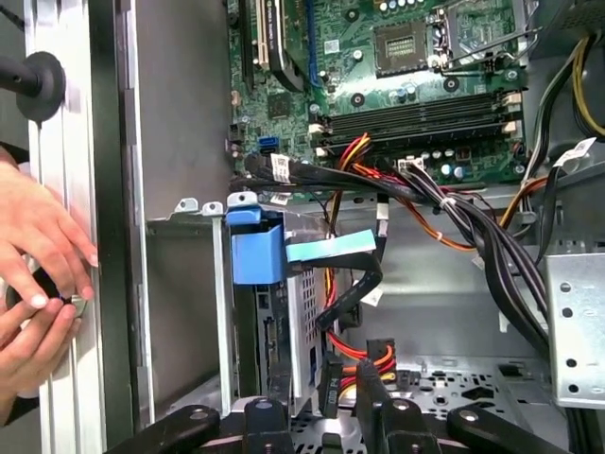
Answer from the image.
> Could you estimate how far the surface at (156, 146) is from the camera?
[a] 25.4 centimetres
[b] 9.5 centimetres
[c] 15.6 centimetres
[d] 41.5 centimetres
[a]
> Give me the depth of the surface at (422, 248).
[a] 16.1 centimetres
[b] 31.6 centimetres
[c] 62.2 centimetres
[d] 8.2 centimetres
[b]
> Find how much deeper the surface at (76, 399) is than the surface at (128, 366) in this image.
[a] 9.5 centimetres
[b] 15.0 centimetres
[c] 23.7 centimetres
[c]
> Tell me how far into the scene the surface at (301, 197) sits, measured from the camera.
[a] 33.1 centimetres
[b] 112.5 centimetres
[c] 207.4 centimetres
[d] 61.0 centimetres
[a]
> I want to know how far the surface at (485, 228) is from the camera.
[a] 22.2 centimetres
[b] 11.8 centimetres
[a]
